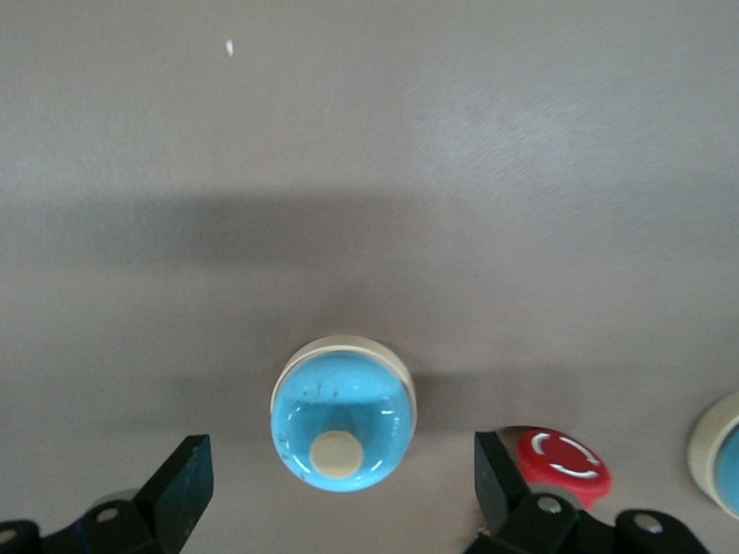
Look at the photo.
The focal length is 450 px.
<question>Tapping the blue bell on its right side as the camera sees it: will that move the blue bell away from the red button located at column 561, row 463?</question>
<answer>Yes.</answer>
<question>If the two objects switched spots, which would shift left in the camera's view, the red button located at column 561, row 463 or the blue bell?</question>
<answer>The red button.</answer>
